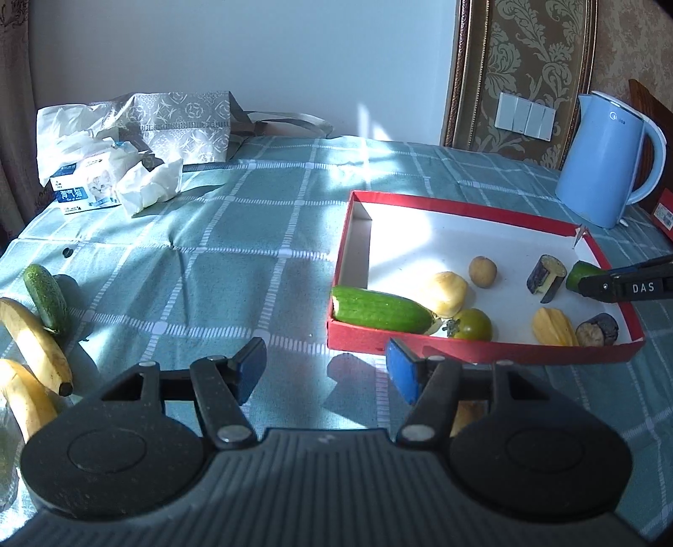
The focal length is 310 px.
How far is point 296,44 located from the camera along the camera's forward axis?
1.927 ft

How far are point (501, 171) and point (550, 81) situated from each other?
33.3 centimetres

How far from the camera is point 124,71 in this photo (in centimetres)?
59.8

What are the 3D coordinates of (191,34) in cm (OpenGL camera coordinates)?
(-33.2, 57.2, -55.9)

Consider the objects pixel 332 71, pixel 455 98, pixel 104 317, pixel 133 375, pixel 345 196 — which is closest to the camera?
pixel 133 375

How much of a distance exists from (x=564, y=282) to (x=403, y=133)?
1.872 ft

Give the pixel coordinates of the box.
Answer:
[463, 208]

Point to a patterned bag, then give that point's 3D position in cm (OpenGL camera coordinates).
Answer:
(181,126), at (-23.7, 23.0, -43.7)

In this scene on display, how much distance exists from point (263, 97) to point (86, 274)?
59.9 cm

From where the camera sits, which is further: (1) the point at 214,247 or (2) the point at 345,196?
(2) the point at 345,196

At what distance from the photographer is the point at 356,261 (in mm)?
296

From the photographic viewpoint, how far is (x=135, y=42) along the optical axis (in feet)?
1.804

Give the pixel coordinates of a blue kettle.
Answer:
[610, 160]

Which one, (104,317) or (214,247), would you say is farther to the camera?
(214,247)

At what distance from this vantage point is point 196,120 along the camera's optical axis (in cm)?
43.4

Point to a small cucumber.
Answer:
[44, 301]

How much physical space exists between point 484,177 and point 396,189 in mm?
197

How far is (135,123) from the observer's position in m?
0.416

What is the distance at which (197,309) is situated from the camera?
0.244 m

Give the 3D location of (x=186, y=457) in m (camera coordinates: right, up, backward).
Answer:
(-0.028, -0.038, -0.049)

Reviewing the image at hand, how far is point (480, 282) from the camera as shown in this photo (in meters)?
0.263
